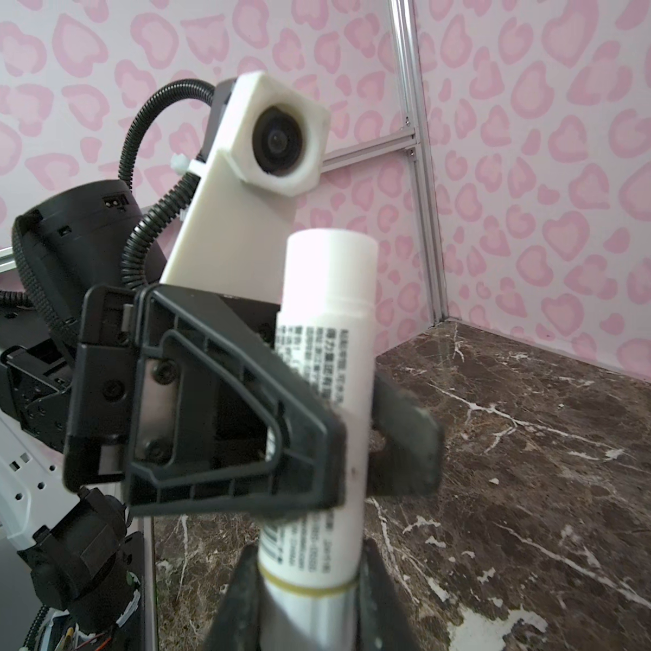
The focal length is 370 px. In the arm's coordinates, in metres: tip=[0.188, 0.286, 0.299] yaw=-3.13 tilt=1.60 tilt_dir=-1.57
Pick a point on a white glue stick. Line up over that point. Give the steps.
White glue stick: pixel (308, 554)
Where the gripper would land: (300, 535)
Offset right in the image ≈ 0.006 m
Offset up in the image ≈ -0.014 m
Image right, in the arm's axes = (cos(yaw), sin(yaw)) = (cos(-3.13), sin(-3.13)) = (-1.000, -0.012)
Image up, in the arm's axes = (-sin(yaw), cos(yaw)) = (0.012, -1.000)
Move = offset right × image right + offset up × image up = 0.006 × (-1.000, -0.012) + (-0.014) × (0.012, -1.000) = (-0.006, 0.014) m
New position = tip + move = (0.188, 0.286) + (-0.006, 0.014) = (0.182, 0.300) m
Distance to move = √((-0.006)² + 0.014²) = 0.015 m
Lined up before the move (within 0.02 m)? 0.015 < 0.02, so yes
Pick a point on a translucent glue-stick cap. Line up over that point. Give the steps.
Translucent glue-stick cap: pixel (330, 256)
Where the gripper would land: (300, 535)
Offset right in the image ≈ 0.024 m
Offset up in the image ≈ 0.018 m
Image right, in the arm's axes = (cos(yaw), sin(yaw)) = (cos(-3.13), sin(-3.13)) = (-1.000, -0.012)
Image up, in the arm's axes = (-sin(yaw), cos(yaw)) = (0.012, -1.000)
Move = offset right × image right + offset up × image up = 0.024 × (-1.000, -0.012) + 0.018 × (0.012, -1.000) = (-0.024, -0.018) m
New position = tip + move = (0.188, 0.286) + (-0.024, -0.018) = (0.164, 0.268) m
Distance to move = √((-0.024)² + (-0.018)²) = 0.030 m
Lined up before the move (within 0.02 m)? 0.030 ≥ 0.02, so no
